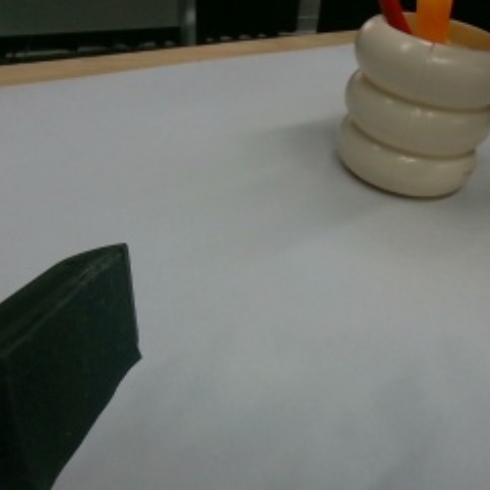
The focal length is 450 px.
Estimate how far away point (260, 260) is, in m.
0.24
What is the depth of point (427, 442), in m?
0.17
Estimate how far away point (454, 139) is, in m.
0.28
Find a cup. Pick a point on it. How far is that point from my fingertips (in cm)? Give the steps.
Where the fingertips would meet: at (347, 274), depth ≈ 11.4 cm
Cup: at (425, 86), depth ≈ 25.7 cm
Forward = object depth − fingertip depth = 25.7 − 11.4 = 14.3 cm
Right of the fingertips ≈ 5.7 cm
Down from the fingertips ≈ -10.0 cm
Distance = √(forward² + right² + down²) = √(14.3² + 5.7² + (-10.0)²) = 18.4 cm
